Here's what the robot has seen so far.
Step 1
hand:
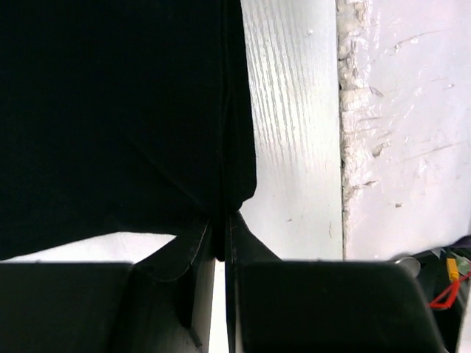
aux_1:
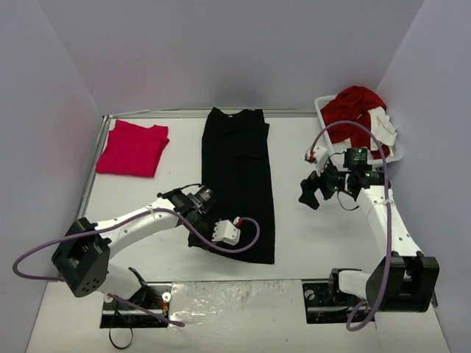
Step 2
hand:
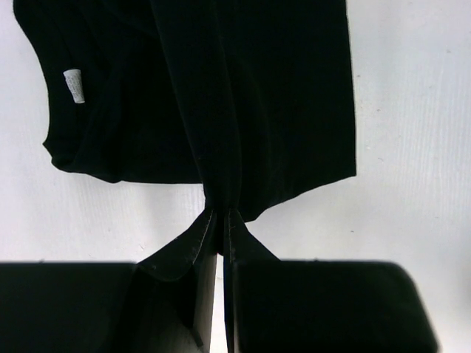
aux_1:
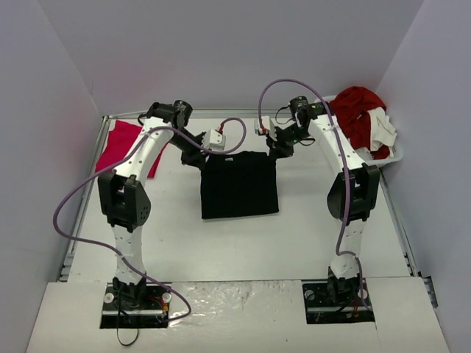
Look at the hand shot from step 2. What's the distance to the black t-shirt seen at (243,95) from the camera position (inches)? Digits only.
9.6
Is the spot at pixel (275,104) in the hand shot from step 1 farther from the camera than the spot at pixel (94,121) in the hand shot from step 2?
nope
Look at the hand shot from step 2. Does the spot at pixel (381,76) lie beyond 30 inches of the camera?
nope
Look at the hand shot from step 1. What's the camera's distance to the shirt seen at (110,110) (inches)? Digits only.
6.4
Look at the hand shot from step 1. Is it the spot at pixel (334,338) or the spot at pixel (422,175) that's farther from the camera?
spot at pixel (422,175)
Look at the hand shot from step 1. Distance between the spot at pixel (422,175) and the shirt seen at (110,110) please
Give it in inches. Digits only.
8.8
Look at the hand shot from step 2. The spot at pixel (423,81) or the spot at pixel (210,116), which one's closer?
spot at pixel (210,116)
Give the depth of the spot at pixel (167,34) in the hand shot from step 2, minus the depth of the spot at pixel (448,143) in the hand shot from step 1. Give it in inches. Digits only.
-3.7
